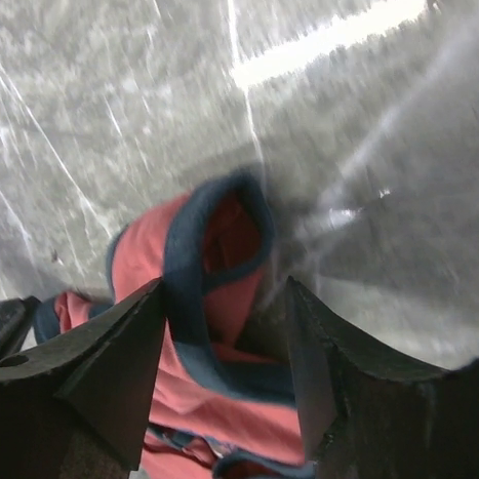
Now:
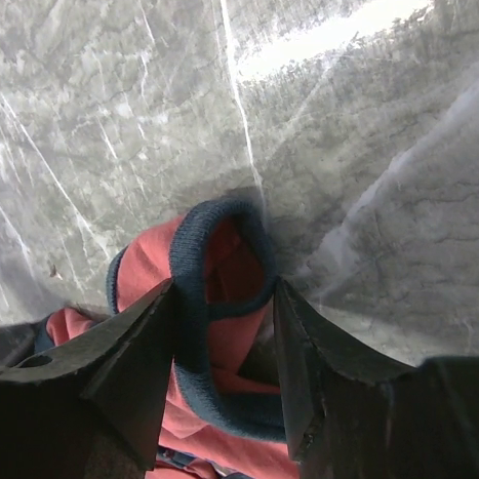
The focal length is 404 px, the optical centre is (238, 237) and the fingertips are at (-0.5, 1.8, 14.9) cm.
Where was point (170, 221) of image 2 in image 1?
[171, 197]
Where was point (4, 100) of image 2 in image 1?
[11, 82]
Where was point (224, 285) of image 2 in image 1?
[225, 250]
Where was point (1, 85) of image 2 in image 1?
[8, 68]
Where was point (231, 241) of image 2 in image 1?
[232, 209]
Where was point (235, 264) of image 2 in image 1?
[235, 228]
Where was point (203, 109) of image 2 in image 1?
[206, 78]
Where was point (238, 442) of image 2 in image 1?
[236, 417]
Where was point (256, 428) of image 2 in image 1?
[256, 389]
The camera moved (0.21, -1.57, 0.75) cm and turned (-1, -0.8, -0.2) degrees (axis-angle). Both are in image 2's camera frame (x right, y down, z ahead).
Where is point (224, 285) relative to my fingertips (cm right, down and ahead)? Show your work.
Match in image 1: (225, 250)
Lens distortion: small
Without the rotation = (225, 250) rotated by (1, 0.8, 0.2) degrees = (231, 243)
Shift in y = 243 - 285 = -42 px
Pixels from centre = 243 - 237 = 6 px
Depth = (focal length * move down - pixels from centre * move ahead) / shift = (404 * (-1.57) - 6 * 0.75) / (-42) = (-634.28 - 4.5) / (-42) = -638.78 / (-42) = 15.2 cm
Right of the camera = (x - centre x) * depth / focal length = (224 - 238) * 15.2 / 404 = -0.5 cm
Down from the camera = (y - centre y) * depth / focal length = (285 - 237) * 15.2 / 404 = 1.8 cm
From the fingertips = (right, down, depth) - fingertips = (-0.5, 1.8, 15.2) - (-0.5, 1.8, 14.9) = (0.0, 0.0, 0.3) cm
Between the fingers? yes
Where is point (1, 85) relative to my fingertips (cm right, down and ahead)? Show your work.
Match in image 1: (8, 68)
Lens distortion: small
Without the rotation = (8, 68) rotated by (1, 0.8, 0.2) degrees = (14, 60)
Shift in y = 60 - 85 = -25 px
Pixels from centre = 60 - 237 = -177 px
Depth = (focal length * move down - pixels from centre * move ahead) / shift = (404 * (-1.57) - (-177) * 0.75) / (-25) = (-634.28 - (-132.75)) / (-25) = -501.53 / (-25) = 20.1 cm
Right of the camera ~ -12.0 cm
Down from the camera ~ -7.6 cm
From the fingertips = (right, down, depth) - fingertips = (-12.0, -7.6, 20.1) - (-0.5, 1.8, 14.9) = (-11.5, -9.4, 5.2) cm
Between the fingers? no
